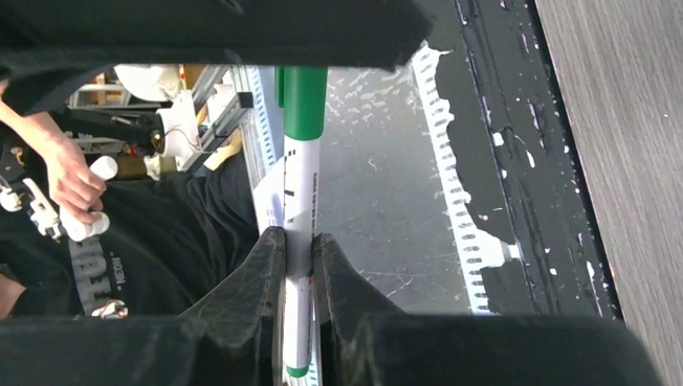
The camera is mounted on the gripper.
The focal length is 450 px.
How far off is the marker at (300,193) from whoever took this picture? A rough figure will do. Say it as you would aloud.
thirteen centimetres
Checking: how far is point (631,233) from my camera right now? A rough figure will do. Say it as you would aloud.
thirty-one centimetres
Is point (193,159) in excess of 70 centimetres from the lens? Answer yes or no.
yes
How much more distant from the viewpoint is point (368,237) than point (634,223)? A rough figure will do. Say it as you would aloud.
twenty-four centimetres
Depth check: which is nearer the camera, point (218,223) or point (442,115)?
point (442,115)
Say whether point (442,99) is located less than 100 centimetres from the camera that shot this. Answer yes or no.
yes
